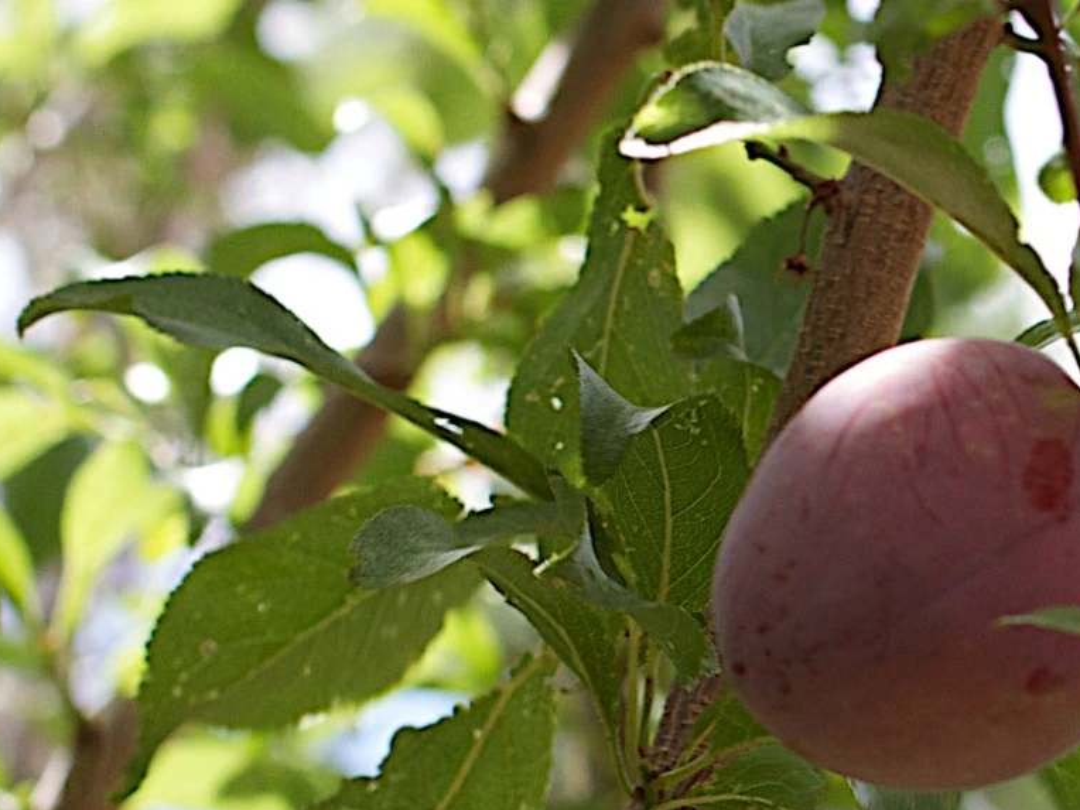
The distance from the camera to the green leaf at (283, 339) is 30 centimetres.
